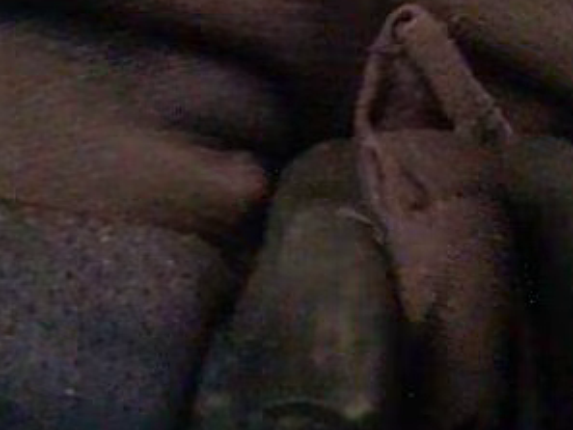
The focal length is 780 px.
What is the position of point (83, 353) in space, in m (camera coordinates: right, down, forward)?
(-0.016, 0.011, 0.062)

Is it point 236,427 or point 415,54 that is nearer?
point 236,427

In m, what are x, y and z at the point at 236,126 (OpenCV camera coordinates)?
(-0.006, -0.010, 0.088)

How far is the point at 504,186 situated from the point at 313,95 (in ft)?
0.08

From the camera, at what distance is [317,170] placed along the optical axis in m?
0.08

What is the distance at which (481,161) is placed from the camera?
88 mm

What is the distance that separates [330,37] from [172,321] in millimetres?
41

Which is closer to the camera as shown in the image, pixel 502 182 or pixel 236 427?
pixel 236 427

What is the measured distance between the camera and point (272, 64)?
8.9cm

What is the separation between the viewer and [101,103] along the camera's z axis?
0.08 meters

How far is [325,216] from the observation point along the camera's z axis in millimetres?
75

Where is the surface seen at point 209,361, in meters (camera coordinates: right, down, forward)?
(-0.006, 0.012, 0.065)

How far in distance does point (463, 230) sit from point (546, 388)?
0.02 m

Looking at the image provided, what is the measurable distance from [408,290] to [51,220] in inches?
1.30

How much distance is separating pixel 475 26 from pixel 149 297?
0.172 feet

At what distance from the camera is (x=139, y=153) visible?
0.08 m

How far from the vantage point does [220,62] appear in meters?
0.09

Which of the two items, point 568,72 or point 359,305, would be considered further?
point 568,72

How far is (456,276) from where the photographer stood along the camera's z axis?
0.255ft

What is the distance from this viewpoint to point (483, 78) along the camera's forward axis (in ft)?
0.31
